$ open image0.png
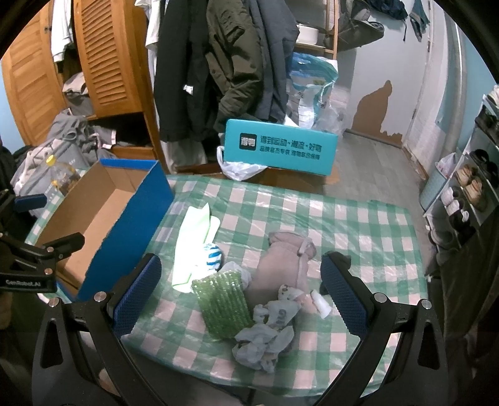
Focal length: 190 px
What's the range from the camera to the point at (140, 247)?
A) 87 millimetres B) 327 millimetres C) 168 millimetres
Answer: B
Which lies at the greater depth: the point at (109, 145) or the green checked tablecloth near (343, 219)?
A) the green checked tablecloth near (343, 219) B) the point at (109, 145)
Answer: B
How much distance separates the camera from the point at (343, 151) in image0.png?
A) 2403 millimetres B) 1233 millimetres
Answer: B
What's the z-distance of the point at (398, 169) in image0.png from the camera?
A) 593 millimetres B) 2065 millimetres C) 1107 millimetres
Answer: C
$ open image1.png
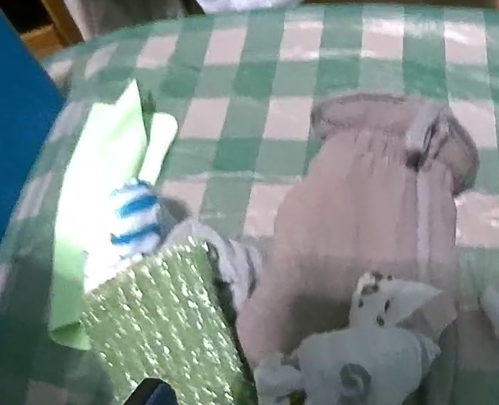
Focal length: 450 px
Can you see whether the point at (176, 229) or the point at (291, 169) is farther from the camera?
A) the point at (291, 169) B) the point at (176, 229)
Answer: A
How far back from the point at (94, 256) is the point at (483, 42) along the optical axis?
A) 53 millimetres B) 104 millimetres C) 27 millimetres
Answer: A
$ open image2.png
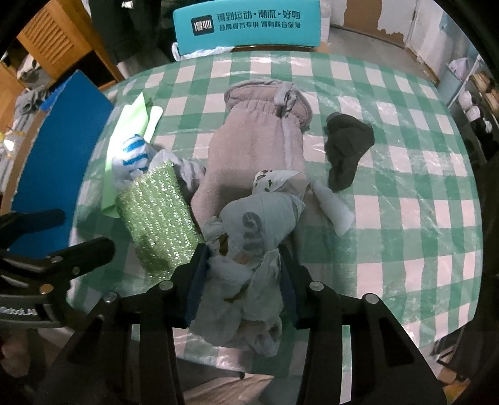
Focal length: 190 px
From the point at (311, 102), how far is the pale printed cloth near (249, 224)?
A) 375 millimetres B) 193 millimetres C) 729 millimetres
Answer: B
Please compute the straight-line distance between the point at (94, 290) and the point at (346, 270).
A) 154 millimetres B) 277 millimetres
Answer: B
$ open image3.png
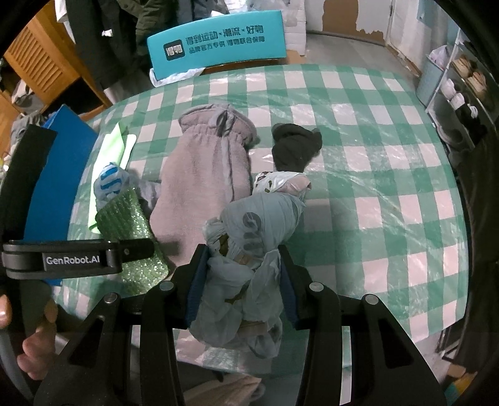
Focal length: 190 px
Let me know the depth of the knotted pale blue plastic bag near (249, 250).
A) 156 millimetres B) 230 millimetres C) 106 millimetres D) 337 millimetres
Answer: C
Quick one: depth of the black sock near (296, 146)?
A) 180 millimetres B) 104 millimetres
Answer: A
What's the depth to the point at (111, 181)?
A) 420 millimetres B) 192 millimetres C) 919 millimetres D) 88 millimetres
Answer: B
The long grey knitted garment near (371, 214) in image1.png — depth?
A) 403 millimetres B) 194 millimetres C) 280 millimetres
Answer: B
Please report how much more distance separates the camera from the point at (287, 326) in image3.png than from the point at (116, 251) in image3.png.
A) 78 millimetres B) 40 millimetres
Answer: B
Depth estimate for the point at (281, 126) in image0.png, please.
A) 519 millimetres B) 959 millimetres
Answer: A
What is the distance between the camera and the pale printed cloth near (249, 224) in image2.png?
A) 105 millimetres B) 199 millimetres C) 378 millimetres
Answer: A
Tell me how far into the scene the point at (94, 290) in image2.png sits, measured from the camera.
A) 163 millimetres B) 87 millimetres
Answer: A
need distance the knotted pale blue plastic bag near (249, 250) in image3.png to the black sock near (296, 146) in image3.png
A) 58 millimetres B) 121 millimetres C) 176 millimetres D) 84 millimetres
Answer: B
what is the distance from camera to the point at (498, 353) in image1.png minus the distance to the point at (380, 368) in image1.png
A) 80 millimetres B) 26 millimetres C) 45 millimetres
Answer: C
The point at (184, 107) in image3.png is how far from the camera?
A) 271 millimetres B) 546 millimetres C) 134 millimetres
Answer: A
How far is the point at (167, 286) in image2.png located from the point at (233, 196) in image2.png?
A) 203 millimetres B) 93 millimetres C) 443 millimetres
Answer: B
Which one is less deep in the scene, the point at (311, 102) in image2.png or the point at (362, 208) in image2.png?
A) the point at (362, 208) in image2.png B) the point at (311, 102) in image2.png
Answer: A
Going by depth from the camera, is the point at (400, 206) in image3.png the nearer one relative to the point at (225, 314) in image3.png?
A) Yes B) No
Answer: B
